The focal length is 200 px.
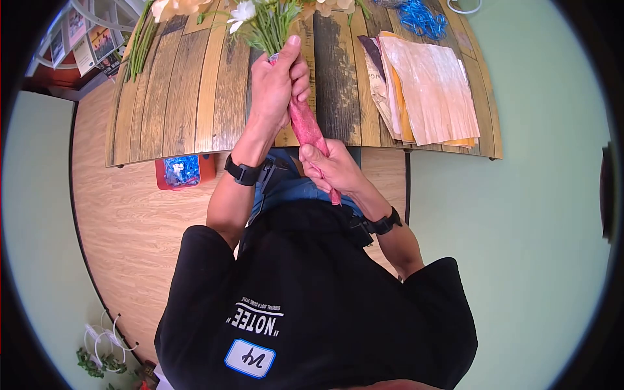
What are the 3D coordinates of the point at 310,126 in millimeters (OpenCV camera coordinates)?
(1, -96, 281)

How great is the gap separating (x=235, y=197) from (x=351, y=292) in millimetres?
223

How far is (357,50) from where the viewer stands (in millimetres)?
353

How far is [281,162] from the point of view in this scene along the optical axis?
0.32 m

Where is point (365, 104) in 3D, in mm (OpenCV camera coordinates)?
(112, -180, 369)

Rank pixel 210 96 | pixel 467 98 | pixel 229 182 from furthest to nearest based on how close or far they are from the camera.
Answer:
pixel 467 98
pixel 210 96
pixel 229 182

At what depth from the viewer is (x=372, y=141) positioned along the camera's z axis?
378 mm

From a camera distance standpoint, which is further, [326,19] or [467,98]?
[467,98]

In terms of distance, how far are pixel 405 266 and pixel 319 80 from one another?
42.4 cm

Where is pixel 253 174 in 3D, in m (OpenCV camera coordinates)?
(-0.086, -0.028, 0.297)

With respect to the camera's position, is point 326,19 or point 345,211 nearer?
point 326,19

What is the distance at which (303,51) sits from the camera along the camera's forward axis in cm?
34.5

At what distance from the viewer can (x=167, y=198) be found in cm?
103.8

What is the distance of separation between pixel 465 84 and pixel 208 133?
26.04 inches

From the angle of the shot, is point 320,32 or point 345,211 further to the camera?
point 345,211

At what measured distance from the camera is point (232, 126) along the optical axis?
13.81 inches

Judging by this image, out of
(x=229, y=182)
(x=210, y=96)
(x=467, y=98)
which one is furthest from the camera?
(x=467, y=98)

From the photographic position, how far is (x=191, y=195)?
1.05 meters

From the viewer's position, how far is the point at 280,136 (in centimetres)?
36.2

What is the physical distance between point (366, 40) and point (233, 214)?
0.46 metres

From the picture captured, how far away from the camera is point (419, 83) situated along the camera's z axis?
364 mm

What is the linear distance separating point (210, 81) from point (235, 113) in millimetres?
103

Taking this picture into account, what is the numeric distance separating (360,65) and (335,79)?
0.07 m
